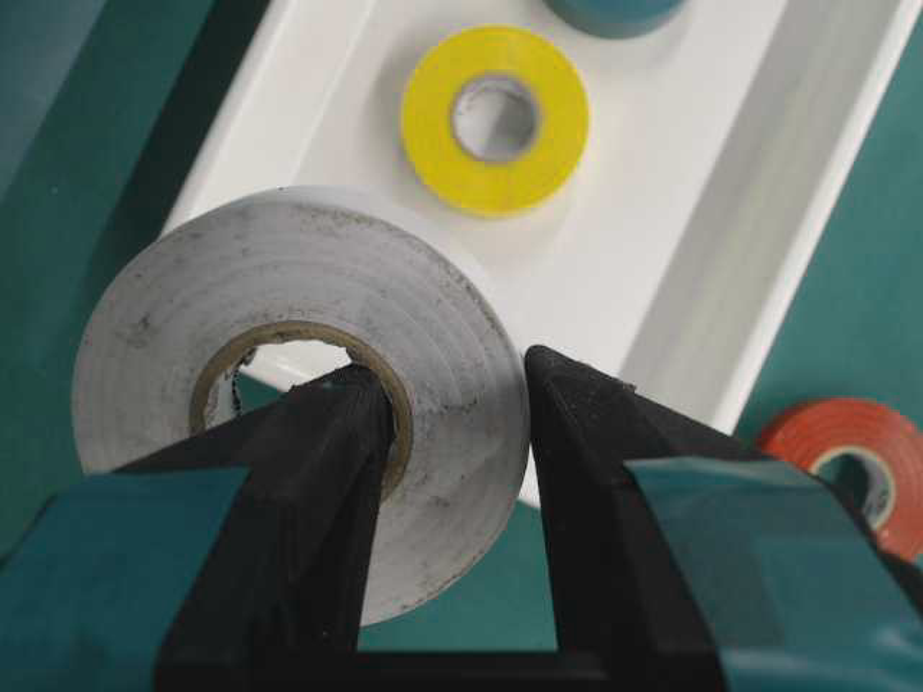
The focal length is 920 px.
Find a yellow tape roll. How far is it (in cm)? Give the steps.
Pixel: (488, 179)
Edges: (401, 121), (587, 121)
Size in pixels = 587 - 401 = 186 px
Actual size: about 7.3 cm
Depth = focal length * actual size / size in pixels = 920 * 7.3 / 186 = 36.1 cm
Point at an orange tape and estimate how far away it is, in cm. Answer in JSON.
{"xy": [809, 433], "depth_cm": 36.2}
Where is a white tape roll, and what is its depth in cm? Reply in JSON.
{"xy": [296, 263], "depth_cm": 13.7}
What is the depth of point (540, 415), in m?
0.145
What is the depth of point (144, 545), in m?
0.085
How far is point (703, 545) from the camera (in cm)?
8.2
